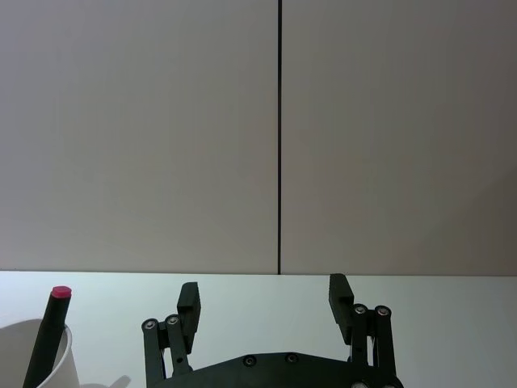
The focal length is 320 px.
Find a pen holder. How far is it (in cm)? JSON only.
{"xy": [18, 335], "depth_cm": 27.3}
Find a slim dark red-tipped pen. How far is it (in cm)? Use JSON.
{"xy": [52, 322], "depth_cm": 25.3}
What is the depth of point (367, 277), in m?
0.48
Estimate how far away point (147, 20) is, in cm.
34.9
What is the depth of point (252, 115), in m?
0.39
